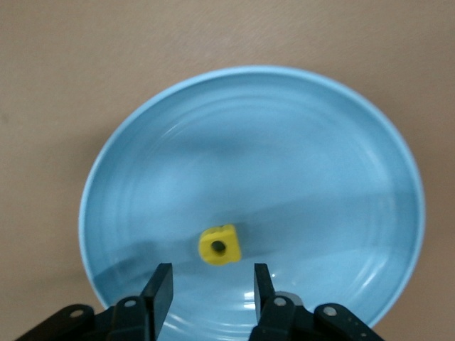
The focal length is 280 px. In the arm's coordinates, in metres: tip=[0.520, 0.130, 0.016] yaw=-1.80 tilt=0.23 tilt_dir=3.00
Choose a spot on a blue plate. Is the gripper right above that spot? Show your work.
Blue plate: at (275, 152)
Going straight down, the gripper lands at: (212, 267)
Offset right in the image ≈ 0.040 m
Offset up in the image ≈ 0.071 m
Image right, in the arm's axes = (cos(yaw), sin(yaw)) = (cos(-1.80), sin(-1.80)) = (-0.227, -0.974)
Image up, in the arm's axes = (-sin(yaw), cos(yaw)) = (0.974, -0.227)
Move = offset right × image right + offset up × image up = 0.040 × (-0.227, -0.974) + 0.071 × (0.974, -0.227) = (0.060, -0.055) m
New position = tip + move = (0.520, 0.130) + (0.060, -0.055) = (0.580, 0.075) m
Length of the move = √(0.060² + (-0.055)²) = 0.081 m
Lined up (within 0.02 m)? 0.081 ≥ 0.02, so no
